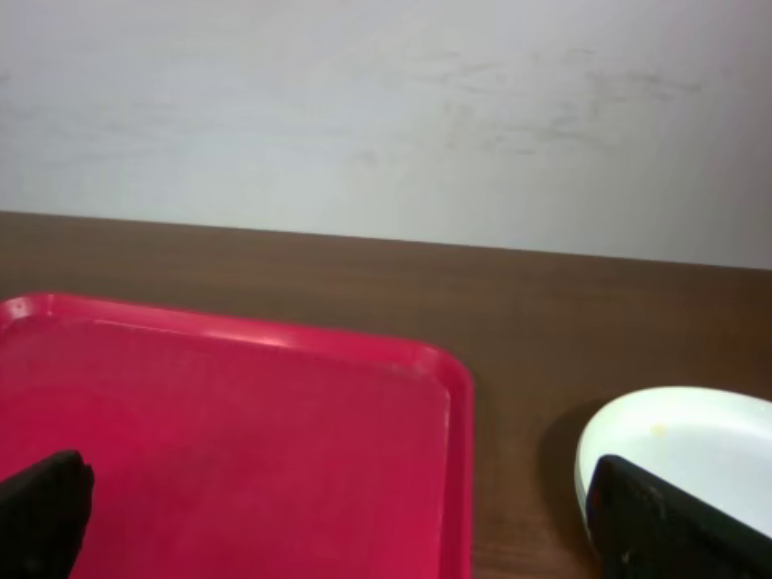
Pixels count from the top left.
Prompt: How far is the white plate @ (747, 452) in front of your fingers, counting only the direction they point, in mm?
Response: Something like 179 mm.

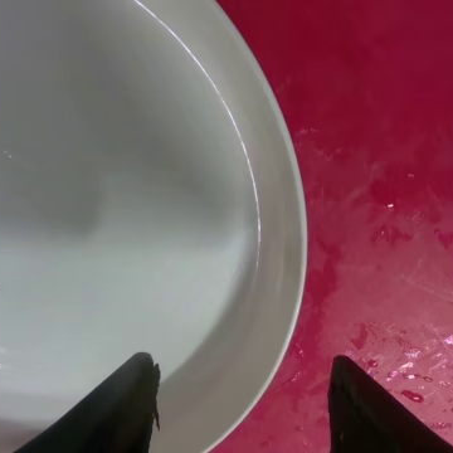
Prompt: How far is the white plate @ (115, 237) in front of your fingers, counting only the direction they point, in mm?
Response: Something like 47 mm.

